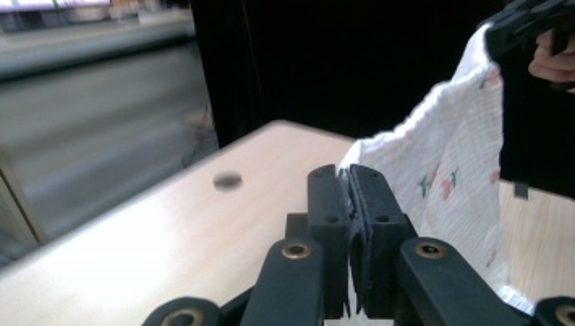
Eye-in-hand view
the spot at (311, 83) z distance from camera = 132.3 cm
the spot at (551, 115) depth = 96.4 cm
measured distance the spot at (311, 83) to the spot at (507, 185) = 87.7 cm
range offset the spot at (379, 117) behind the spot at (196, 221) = 72.2 cm
